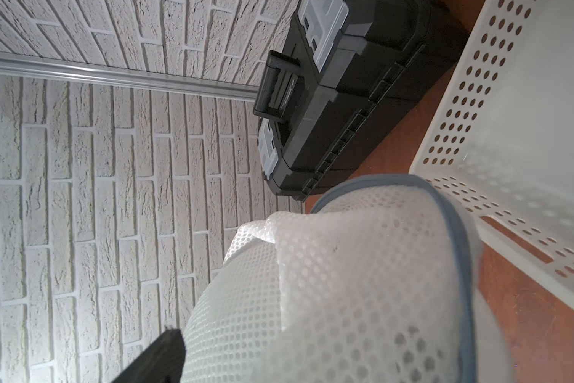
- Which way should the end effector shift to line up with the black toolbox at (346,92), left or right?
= right
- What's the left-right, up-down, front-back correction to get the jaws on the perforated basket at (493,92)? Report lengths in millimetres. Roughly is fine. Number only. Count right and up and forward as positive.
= (+242, +56, +270)
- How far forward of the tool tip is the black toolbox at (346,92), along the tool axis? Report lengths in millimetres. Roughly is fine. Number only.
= 322
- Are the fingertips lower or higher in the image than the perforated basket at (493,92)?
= lower
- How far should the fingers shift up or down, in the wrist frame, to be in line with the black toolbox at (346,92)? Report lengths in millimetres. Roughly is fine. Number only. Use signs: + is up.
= +51
